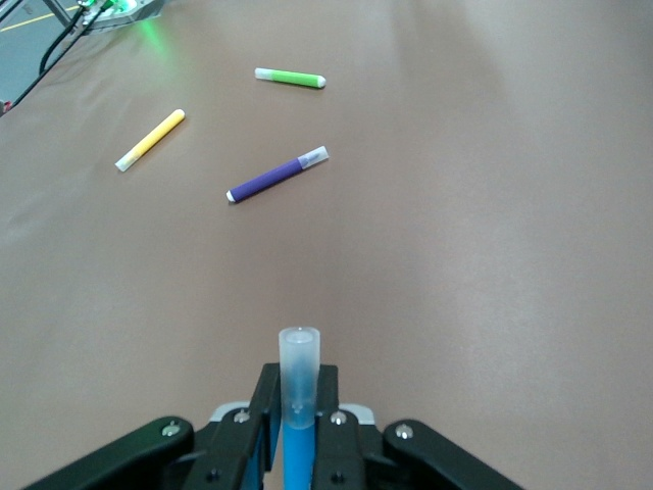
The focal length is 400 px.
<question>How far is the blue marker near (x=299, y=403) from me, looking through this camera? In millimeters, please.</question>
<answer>roughly 143 millimeters</answer>
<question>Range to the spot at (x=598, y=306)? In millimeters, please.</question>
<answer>roughly 305 millimeters</answer>
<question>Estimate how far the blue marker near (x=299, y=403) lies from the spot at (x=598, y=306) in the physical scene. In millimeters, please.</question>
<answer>roughly 274 millimeters</answer>
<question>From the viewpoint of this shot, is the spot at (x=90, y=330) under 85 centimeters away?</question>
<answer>yes</answer>
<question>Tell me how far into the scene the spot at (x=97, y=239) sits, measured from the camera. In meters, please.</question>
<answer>roughly 0.515 meters</answer>
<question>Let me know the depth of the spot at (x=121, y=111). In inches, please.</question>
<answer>roughly 27.2 inches</answer>
